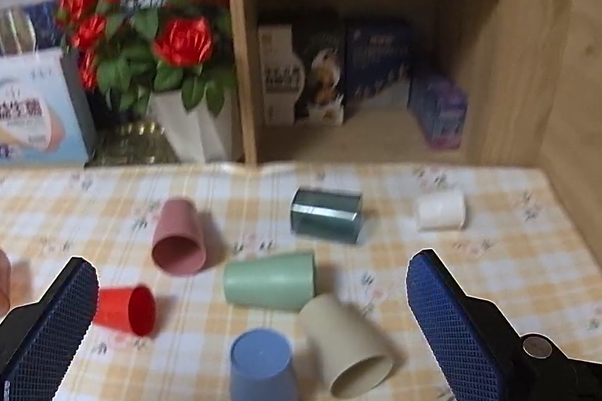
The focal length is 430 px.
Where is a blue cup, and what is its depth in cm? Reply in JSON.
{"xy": [261, 385], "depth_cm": 32.3}
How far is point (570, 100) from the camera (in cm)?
56.1
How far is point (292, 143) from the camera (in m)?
0.868
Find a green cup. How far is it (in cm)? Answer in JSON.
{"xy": [273, 282], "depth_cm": 46.9}
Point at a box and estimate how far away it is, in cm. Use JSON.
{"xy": [27, 101], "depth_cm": 80.7}
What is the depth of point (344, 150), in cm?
83.6
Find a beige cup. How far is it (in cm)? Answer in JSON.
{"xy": [349, 348], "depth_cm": 37.4}
